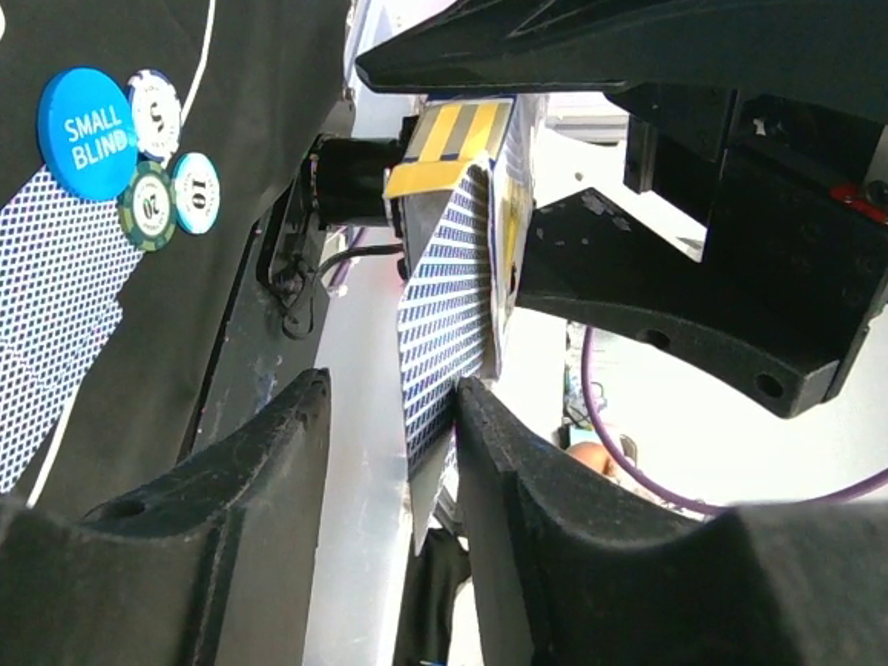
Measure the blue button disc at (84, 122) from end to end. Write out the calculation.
True size: about 4.9 cm
Endpoints: (71, 69), (103, 200)
Apparent size = sqrt((103 - 71)^2 + (200 - 69)^2) = 135 px
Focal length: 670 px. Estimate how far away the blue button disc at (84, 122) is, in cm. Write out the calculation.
Distance from the camera = focal length * true size / apparent size = 670 * 4.9 / 135 = 24.3 cm
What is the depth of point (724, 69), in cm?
13.5
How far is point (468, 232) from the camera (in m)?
0.134
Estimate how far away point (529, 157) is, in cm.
18.8
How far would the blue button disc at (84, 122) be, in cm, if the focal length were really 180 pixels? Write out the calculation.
Distance from the camera = focal length * true size / apparent size = 180 * 4.9 / 135 = 6.5 cm
